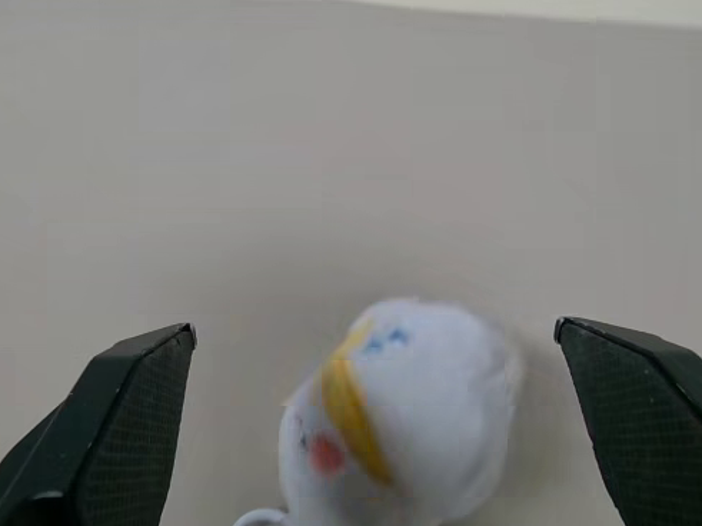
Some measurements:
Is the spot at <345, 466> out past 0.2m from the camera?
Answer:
no
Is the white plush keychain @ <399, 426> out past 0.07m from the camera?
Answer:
yes
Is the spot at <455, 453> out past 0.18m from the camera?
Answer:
no
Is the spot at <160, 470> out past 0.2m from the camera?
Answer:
no
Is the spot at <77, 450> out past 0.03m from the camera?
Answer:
yes
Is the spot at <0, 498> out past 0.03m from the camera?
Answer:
yes
